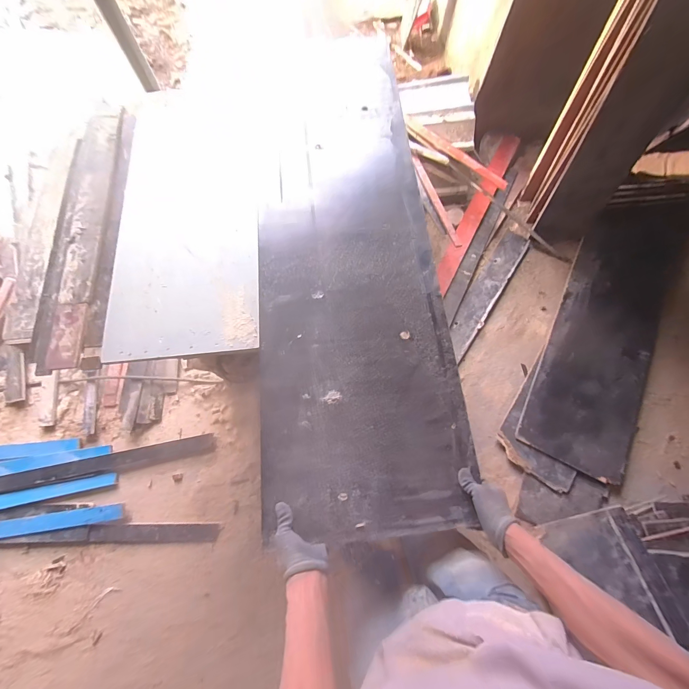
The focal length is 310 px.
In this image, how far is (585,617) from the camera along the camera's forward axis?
393mm

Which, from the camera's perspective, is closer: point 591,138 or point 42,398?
point 591,138

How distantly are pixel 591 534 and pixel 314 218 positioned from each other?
1551mm

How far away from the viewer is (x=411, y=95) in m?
1.611

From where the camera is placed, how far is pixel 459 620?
445mm

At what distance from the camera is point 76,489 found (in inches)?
54.57

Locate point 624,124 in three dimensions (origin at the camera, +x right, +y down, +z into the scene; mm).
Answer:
(1071, -844, 1171)

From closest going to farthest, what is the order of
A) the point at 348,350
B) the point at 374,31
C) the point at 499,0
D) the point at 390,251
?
1. the point at 348,350
2. the point at 390,251
3. the point at 499,0
4. the point at 374,31

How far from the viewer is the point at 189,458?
1.442m

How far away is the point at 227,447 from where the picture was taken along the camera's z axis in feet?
4.894

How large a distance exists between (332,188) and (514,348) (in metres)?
1.311

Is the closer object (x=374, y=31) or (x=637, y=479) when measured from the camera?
(x=637, y=479)

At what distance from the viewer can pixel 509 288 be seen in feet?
5.556

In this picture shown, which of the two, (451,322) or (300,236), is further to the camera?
(451,322)

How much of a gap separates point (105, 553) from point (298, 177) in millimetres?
1743

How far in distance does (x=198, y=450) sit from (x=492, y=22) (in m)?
2.491

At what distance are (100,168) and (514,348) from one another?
1.824 metres

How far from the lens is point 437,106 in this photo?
62.10 inches

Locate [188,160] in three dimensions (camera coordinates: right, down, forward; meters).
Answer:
(-0.441, -0.519, 0.862)

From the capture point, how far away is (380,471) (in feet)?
2.060

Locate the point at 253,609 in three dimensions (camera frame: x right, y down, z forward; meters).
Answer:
(-0.402, 1.169, 1.347)

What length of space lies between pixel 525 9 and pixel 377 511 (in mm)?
2124

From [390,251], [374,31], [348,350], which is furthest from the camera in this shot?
[374,31]
